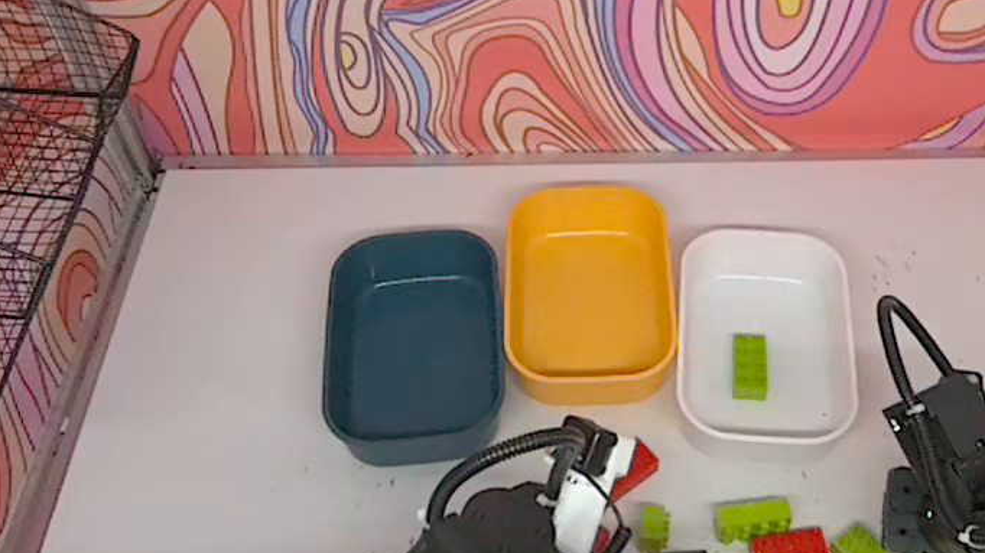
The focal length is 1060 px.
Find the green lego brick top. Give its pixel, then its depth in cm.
(730, 523), 93.0 cm
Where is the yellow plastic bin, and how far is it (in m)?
(594, 286), 1.110 m
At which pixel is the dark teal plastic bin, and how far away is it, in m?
(415, 360), 1.094 m
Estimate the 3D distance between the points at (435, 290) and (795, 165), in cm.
46.5
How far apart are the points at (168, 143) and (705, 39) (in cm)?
65.0
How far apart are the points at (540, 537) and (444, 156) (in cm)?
75.1
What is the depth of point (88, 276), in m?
1.172
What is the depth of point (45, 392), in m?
1.073
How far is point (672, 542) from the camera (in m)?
0.931
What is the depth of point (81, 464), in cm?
98.6
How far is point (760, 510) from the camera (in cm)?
94.0
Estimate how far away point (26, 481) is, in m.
1.028
